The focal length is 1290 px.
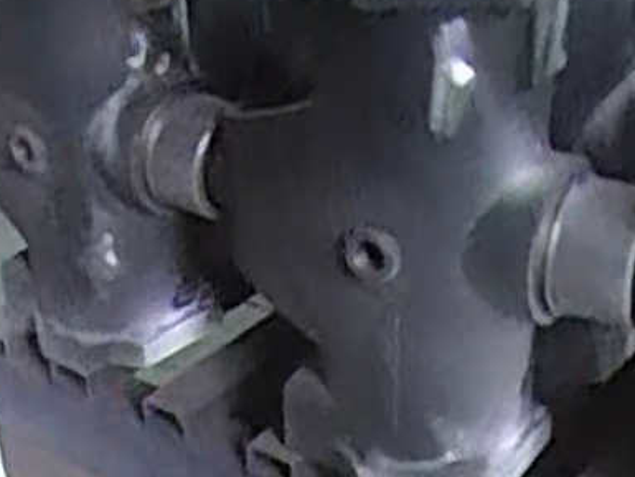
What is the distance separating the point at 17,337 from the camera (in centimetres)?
117.5

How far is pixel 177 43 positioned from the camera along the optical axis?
102.5 centimetres

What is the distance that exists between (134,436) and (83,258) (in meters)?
0.161

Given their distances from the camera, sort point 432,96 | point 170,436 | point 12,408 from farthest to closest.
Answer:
point 12,408, point 170,436, point 432,96

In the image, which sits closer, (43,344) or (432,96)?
(432,96)

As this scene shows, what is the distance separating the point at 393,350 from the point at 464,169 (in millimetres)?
158

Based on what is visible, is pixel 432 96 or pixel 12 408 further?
pixel 12 408

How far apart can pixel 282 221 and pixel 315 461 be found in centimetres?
19.2

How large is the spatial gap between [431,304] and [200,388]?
0.268 m

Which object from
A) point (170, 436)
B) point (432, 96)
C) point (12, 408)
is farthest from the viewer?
point (12, 408)

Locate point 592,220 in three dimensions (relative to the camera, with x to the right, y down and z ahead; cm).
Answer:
(18.5, -1.2, 87.7)

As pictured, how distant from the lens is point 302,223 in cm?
99.4

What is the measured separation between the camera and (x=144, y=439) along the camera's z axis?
3.597ft

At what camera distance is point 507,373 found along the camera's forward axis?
0.928 metres

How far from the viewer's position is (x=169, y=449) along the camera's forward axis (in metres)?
1.085

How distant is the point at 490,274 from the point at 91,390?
0.431 metres

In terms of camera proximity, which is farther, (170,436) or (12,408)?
(12,408)

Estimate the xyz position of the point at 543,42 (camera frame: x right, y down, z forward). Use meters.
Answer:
(0.140, -0.122, 0.815)

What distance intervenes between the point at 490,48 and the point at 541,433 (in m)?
0.323

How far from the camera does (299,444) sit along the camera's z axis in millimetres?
1024

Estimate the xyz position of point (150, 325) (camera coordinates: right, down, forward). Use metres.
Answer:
(-0.145, 0.076, 1.116)

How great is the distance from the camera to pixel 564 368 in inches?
40.34

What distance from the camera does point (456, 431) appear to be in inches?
36.75
